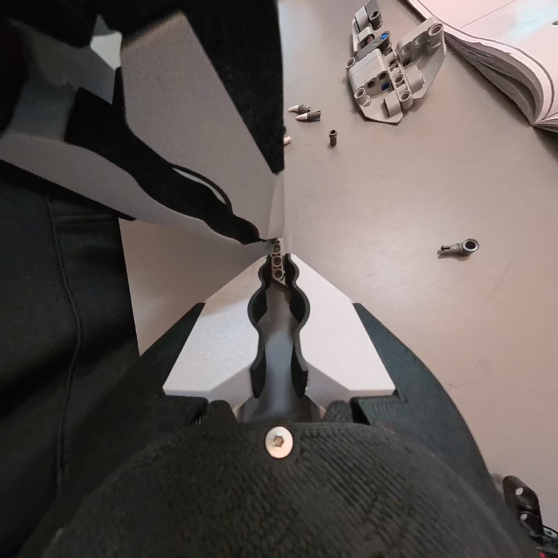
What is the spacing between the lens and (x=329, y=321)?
0.086 meters

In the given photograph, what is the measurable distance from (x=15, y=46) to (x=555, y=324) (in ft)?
0.694

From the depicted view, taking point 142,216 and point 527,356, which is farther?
point 527,356

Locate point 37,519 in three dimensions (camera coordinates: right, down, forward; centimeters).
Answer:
(-13.8, 13.7, 13.3)

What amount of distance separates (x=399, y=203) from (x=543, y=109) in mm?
88

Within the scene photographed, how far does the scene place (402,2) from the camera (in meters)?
0.191

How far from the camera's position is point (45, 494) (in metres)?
0.138

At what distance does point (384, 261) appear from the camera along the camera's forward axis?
0.461ft

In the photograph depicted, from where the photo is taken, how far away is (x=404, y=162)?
0.154 m

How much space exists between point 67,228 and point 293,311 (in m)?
0.195

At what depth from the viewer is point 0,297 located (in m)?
0.140

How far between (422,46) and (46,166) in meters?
0.217

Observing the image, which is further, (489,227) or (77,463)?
(489,227)

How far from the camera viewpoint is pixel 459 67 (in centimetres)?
16.2

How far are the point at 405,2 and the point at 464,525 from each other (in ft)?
1.029

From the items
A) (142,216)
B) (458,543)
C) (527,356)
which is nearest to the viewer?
(458,543)

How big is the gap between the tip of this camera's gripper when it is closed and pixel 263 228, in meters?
0.049

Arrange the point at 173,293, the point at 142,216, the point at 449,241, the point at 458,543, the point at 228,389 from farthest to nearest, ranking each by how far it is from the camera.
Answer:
the point at 173,293, the point at 449,241, the point at 142,216, the point at 228,389, the point at 458,543

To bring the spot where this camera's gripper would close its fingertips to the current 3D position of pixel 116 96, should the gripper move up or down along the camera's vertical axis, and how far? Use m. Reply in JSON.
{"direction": "up", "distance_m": 0.026}

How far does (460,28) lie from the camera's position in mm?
163

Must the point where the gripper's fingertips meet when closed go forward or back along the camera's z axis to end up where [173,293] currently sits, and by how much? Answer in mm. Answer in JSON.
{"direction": "forward", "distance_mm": 19}

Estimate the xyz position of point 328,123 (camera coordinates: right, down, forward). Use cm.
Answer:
(3.8, -11.7, 17.7)

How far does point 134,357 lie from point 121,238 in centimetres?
9.9

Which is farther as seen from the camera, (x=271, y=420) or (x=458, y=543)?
(x=271, y=420)

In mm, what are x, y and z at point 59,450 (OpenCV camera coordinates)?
(-135, 106, 144)

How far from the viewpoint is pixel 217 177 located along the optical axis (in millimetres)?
71

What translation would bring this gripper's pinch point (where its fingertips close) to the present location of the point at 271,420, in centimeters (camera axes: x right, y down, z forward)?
(-0.5, 9.5, -2.0)
